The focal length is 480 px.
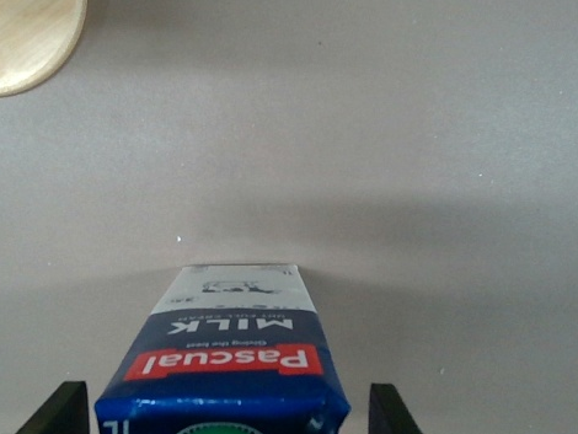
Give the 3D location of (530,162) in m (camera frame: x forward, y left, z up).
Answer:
(0.320, -0.157, 0.035)

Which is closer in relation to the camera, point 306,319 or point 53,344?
point 306,319

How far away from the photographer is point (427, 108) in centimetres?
31.1

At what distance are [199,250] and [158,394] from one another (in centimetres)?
18.9

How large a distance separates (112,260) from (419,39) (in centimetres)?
24.1

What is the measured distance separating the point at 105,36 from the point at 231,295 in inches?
7.26

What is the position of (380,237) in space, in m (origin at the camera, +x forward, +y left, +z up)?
(0.317, -0.059, -0.014)

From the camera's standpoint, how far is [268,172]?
1.004 ft

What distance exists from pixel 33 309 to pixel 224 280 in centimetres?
14.3

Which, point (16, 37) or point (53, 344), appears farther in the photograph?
point (53, 344)

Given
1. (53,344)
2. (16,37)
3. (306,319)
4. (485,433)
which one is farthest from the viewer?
(485,433)

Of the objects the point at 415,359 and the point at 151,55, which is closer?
the point at 151,55

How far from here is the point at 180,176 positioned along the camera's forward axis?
301 millimetres

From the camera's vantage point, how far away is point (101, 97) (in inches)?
11.52

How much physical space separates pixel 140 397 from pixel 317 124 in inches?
8.70

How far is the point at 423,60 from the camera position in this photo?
1.011 ft

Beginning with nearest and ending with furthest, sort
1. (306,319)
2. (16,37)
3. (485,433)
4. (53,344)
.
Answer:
(306,319)
(16,37)
(53,344)
(485,433)

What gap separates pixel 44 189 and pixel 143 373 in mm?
207

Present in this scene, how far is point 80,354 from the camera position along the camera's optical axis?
306mm

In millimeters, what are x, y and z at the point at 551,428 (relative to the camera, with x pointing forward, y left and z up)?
(340, -184, -149)

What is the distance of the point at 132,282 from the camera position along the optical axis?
0.305m

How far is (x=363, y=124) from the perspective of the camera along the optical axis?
0.309 m

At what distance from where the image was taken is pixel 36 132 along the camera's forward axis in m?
0.291
